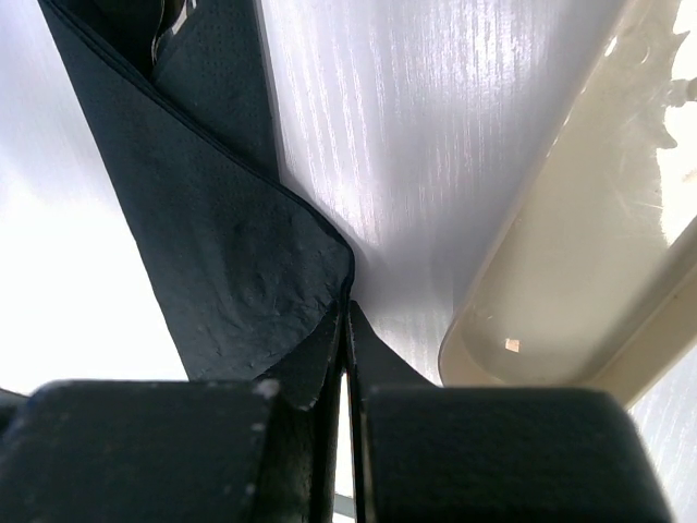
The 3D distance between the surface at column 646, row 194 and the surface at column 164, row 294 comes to 168 millimetres.
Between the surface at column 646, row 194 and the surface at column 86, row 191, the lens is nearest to the surface at column 646, row 194.
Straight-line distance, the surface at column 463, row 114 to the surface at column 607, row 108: 32 millimetres.
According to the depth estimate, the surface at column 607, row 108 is 96 millimetres from the camera.
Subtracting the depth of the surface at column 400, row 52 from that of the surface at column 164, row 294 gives 67 millimetres.
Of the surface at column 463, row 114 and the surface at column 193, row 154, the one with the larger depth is the surface at column 193, row 154.
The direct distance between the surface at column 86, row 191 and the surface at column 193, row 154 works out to 75 millimetres.
